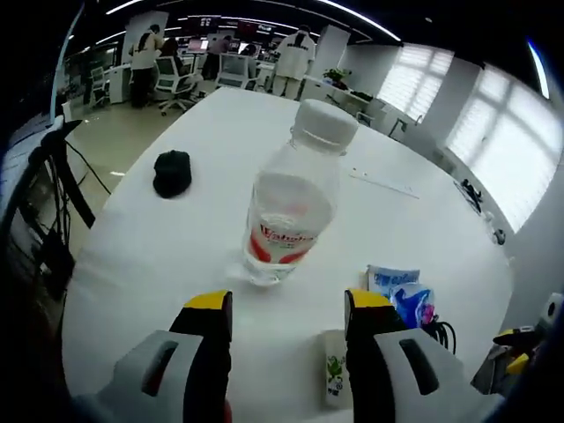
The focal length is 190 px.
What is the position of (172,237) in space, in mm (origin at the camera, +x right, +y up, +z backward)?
(-140, -33, -192)

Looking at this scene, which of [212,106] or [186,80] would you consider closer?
[212,106]

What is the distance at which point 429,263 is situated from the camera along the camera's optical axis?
0.975ft

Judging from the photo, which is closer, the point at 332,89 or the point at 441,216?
the point at 441,216

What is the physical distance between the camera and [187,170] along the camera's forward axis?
24.1 cm

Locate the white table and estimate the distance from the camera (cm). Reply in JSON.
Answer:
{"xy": [176, 263], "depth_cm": 17.4}

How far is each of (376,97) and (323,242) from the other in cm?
487.7

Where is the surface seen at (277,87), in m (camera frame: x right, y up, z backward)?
(-0.164, 1.794, -2.295)

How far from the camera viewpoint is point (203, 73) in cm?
225.3

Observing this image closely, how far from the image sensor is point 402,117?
9.031 ft

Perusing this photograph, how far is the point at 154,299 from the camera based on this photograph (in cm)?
13.8

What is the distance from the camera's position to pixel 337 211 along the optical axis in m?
0.315

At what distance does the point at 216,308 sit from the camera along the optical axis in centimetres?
8.2

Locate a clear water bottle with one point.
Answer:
(291, 207)

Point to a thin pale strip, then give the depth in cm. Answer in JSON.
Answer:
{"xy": [383, 182], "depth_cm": 46.0}

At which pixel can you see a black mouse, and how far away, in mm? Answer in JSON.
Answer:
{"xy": [172, 172], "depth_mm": 220}

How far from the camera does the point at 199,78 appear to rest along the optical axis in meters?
2.026

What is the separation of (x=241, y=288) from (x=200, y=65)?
3.645 metres

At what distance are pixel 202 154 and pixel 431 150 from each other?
6.785 ft

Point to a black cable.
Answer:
(443,336)

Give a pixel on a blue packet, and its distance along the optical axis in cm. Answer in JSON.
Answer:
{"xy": [403, 298], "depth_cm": 19.4}

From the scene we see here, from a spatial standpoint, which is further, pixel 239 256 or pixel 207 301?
pixel 239 256

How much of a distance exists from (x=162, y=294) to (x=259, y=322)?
0.105m
